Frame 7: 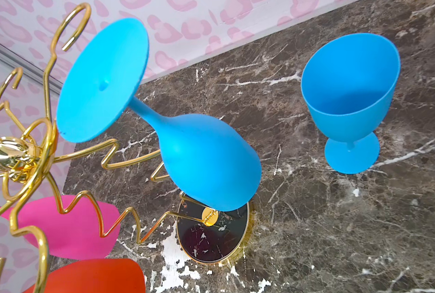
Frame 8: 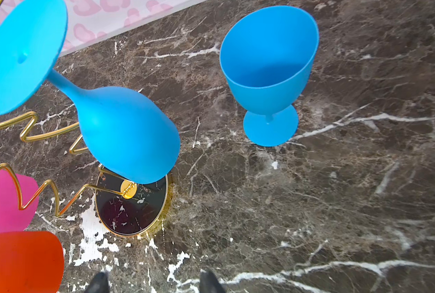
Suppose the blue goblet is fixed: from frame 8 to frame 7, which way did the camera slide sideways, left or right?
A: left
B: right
A
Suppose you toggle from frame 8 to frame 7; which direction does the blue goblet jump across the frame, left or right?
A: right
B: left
A
